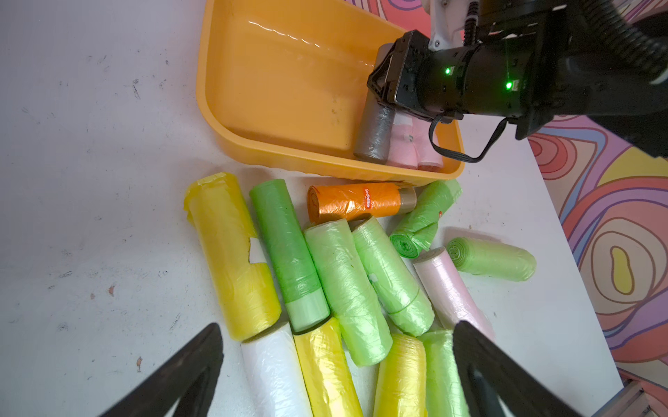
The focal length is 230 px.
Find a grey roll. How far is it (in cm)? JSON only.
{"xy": [372, 144], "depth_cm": 32.0}
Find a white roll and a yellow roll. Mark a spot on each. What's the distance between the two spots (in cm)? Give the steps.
White roll: pixel (272, 367), depth ≈ 20.3 cm
Yellow roll: pixel (214, 204), depth ≈ 21.4 cm
Difference across the image ≈ 14.4 cm
Depth difference = 21.4 - 20.3 = 1.1 cm
Distance = √(difference across the image² + depth difference²) = √(14.4² + 1.1²) = 14.4 cm
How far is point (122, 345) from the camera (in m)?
0.195
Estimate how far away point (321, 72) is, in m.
0.371
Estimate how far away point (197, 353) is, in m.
0.080
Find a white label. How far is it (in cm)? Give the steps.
Position in the image: (256, 254)
Edge pixels: (256, 238), (257, 263)
Apparent size = √((257 - 256)² + (263 - 238)²) = 25 px
Actual size ≈ 2.2 cm
Distance = focal length · actual size / apparent size = 230 · 2.2 / 25 = 20.2 cm
